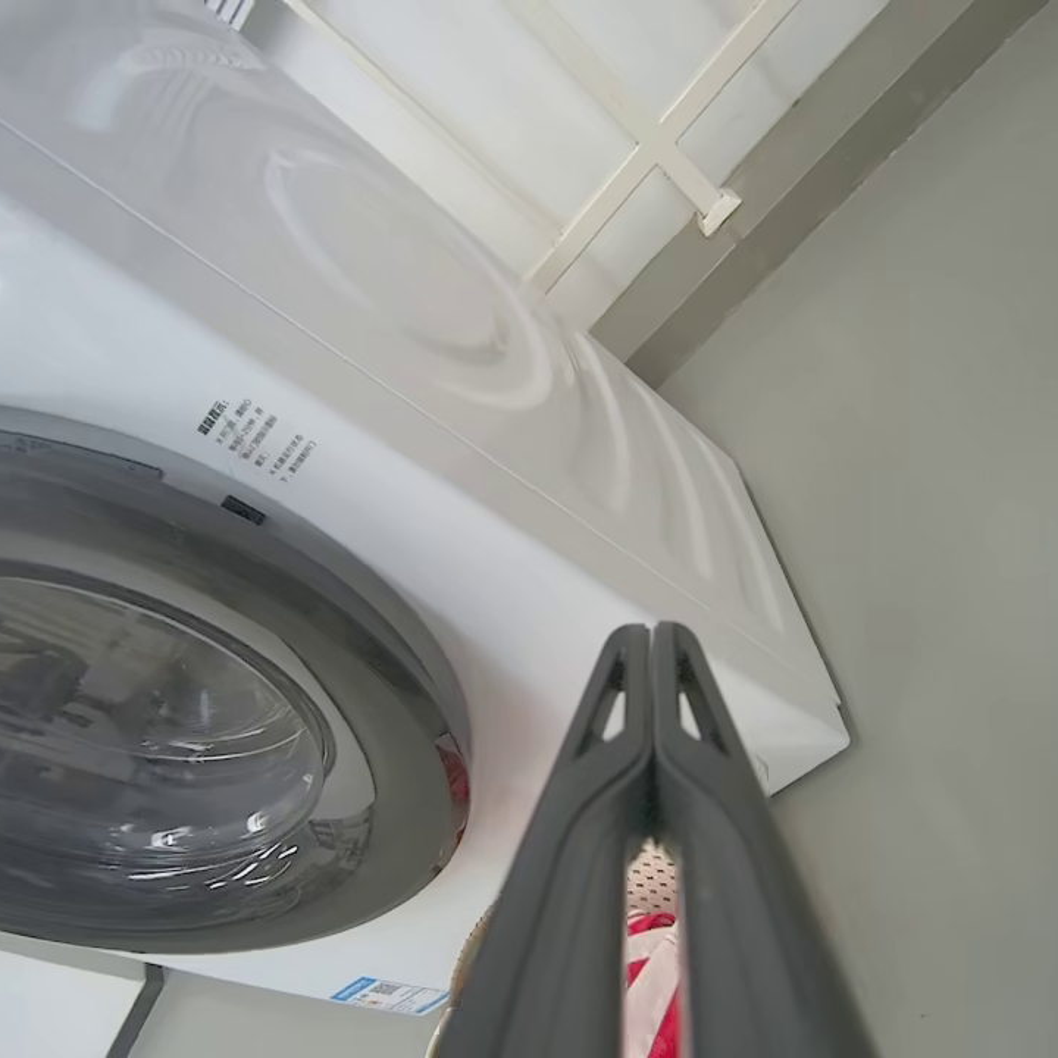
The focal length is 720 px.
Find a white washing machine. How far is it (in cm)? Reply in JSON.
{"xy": [193, 516], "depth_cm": 33.7}
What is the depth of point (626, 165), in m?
1.098
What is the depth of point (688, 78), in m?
1.102
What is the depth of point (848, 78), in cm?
108.9
